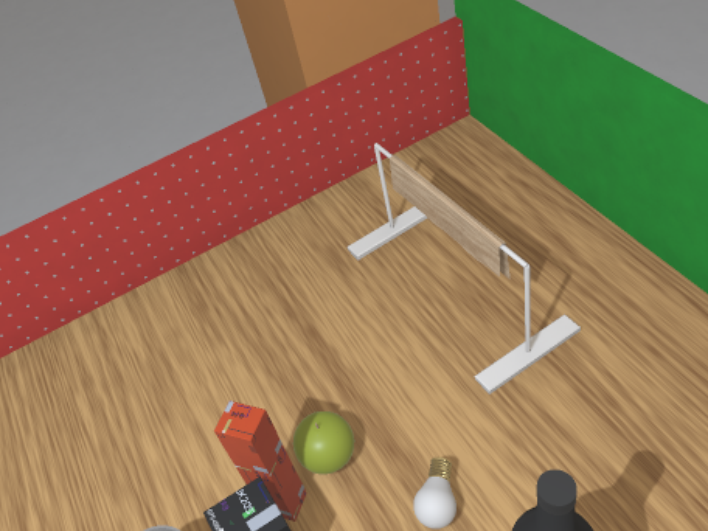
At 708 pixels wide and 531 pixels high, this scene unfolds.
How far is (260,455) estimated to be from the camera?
2.624 ft

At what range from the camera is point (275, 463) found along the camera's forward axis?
840 mm

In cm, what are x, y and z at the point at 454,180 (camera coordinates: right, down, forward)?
(17.3, -14.6, 128.1)

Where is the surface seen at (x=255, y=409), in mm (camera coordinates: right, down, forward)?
(-106, 154, 797)

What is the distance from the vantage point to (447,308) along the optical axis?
1.101 meters

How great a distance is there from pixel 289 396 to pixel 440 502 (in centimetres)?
28.0

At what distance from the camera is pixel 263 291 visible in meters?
1.188

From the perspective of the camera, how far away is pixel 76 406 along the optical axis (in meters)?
1.099

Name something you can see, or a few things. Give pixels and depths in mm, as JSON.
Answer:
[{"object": "bulb", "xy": [437, 496], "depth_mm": 861}]

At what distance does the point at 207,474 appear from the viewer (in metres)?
0.986

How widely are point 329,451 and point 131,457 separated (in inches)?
11.95

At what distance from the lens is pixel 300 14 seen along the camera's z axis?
1567mm

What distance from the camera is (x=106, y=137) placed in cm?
272.4
